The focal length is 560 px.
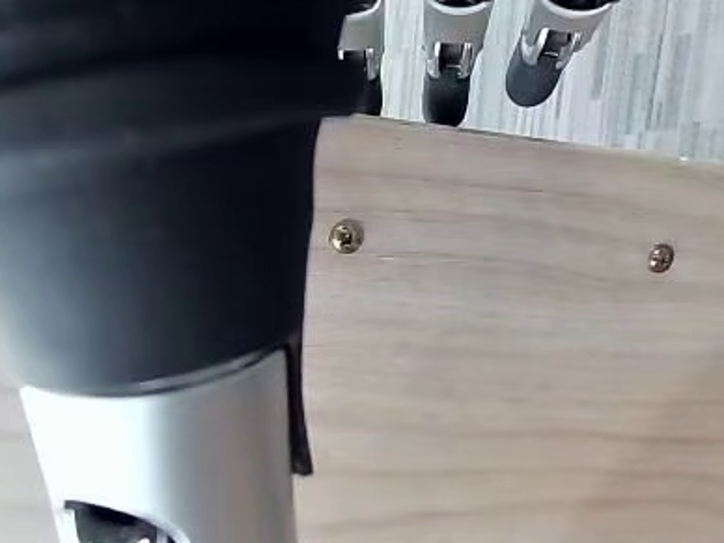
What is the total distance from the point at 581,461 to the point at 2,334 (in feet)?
0.624

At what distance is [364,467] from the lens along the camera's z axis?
0.181 meters

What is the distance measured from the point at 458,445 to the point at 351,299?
0.061 meters

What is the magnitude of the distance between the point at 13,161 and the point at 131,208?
0.038 ft

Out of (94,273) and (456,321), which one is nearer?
(94,273)

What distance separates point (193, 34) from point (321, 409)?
0.144 metres

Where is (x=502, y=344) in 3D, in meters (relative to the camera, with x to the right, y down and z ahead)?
(0.045, 0.023, 0.183)

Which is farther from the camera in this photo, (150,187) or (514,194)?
(514,194)

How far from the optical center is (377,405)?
0.180 meters

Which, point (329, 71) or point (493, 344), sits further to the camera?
point (493, 344)

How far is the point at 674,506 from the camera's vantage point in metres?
0.211

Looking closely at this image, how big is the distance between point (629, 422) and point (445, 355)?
7.5cm

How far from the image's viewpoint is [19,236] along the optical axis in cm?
5.5

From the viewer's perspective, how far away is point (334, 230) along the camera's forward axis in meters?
0.165

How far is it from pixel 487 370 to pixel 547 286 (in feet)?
0.109

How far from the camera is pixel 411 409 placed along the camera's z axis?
0.596 feet

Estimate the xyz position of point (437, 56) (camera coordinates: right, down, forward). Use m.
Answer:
(0.024, -0.070, 0.182)

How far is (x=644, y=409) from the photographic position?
0.659 feet

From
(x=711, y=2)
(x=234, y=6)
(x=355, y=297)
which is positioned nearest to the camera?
(x=234, y=6)

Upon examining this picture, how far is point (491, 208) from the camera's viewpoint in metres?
0.175

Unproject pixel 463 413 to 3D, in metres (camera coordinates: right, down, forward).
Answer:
(0.033, 0.046, 0.185)

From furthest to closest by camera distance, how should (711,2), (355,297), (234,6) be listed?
(711,2), (355,297), (234,6)

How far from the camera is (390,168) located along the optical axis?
169 mm
